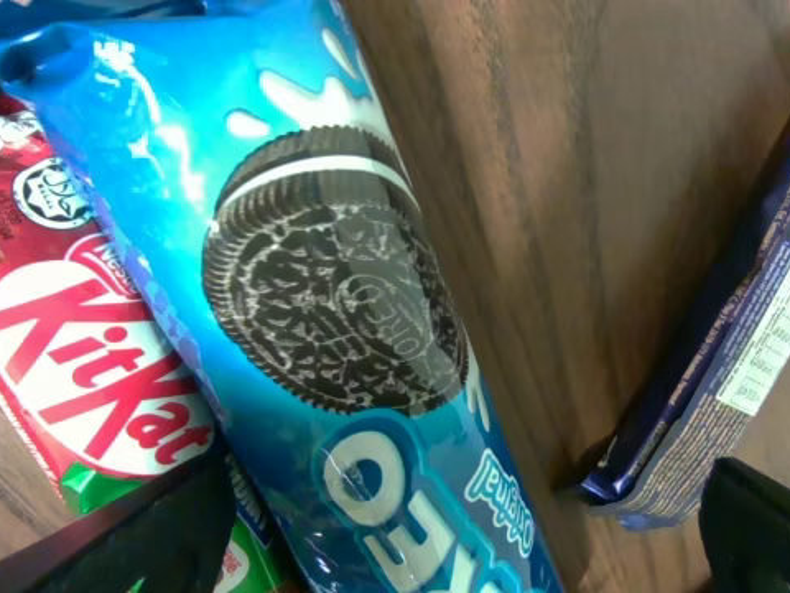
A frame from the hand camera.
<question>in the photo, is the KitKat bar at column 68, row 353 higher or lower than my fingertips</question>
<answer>higher</answer>
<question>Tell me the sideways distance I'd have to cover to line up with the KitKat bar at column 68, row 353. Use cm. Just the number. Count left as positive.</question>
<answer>+5.9</answer>
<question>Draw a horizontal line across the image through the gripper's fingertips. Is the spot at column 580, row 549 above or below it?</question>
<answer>below</answer>
